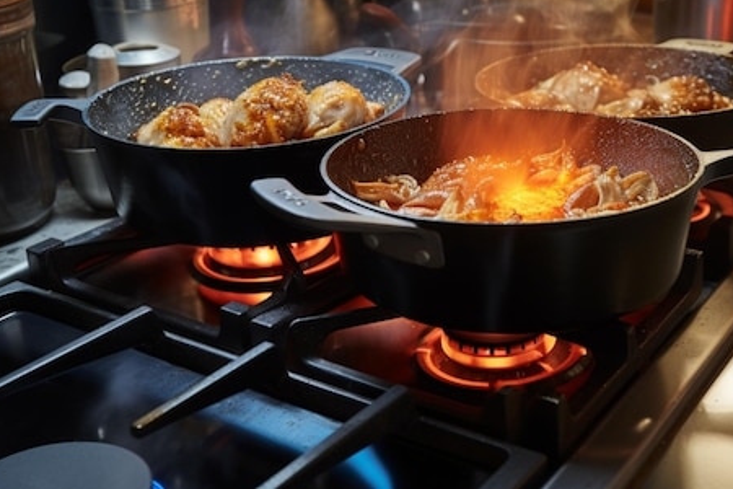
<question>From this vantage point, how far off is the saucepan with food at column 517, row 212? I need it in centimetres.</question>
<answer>Roughly 124.9 cm.</answer>
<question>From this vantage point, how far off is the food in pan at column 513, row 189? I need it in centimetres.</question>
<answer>Roughly 128.7 cm.</answer>
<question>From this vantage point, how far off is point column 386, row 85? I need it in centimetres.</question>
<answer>Roughly 146.7 cm.</answer>
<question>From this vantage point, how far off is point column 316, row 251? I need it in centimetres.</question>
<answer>Roughly 136.6 cm.</answer>
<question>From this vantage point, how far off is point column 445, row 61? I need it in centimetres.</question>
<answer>Roughly 171.1 cm.</answer>
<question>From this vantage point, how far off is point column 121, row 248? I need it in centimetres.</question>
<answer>Roughly 137.5 cm.</answer>
